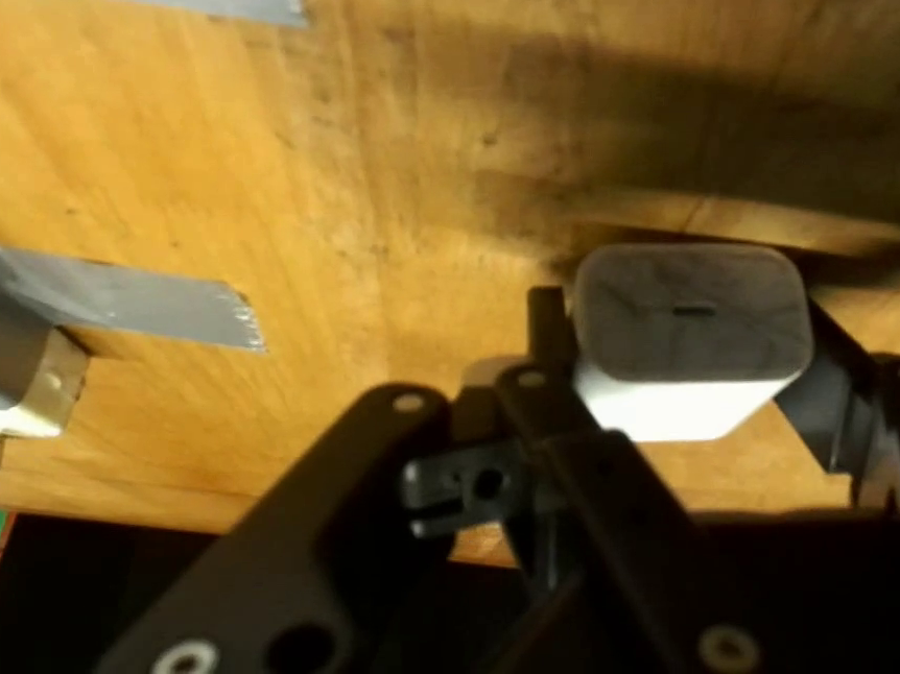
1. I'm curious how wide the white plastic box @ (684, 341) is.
I'd put it at 1.7 inches.
